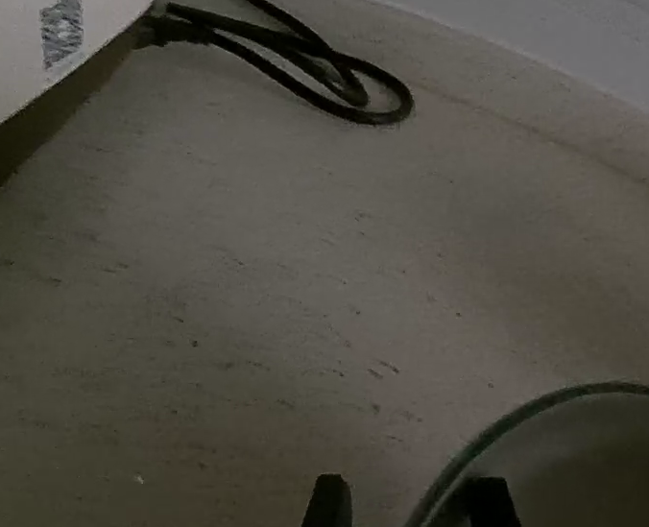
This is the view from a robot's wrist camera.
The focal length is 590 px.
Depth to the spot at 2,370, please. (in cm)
Depth: 16.3 centimeters.
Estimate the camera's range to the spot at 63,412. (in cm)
It's 15.8 centimeters away.
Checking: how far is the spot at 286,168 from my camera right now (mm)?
The depth is 254 millimeters.
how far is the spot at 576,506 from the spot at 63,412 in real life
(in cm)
14.1 centimeters or so.
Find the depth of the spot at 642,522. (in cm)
The spot at 642,522 sits about 12.0 centimeters away.
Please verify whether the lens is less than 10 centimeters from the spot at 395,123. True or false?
false
